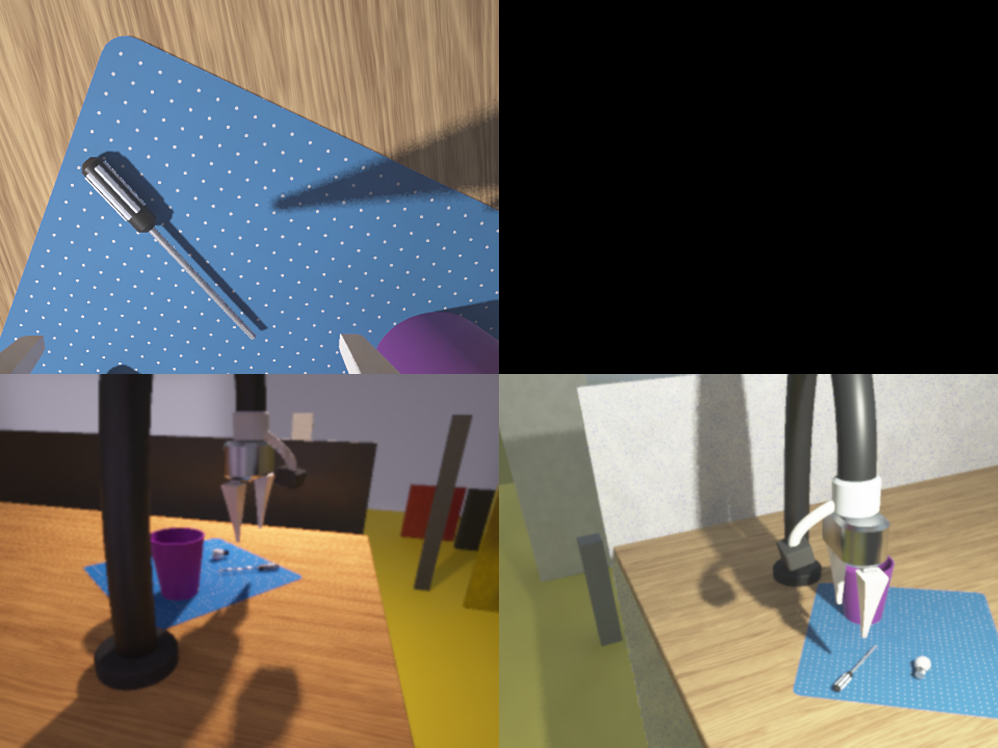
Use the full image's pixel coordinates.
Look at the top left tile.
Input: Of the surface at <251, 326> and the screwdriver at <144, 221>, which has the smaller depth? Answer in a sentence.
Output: It looks like the screwdriver at <144, 221> is nearer.
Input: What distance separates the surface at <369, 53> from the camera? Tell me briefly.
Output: About 160 mm.
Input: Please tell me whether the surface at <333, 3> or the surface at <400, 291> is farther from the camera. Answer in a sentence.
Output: I'd go with the surface at <400, 291>.
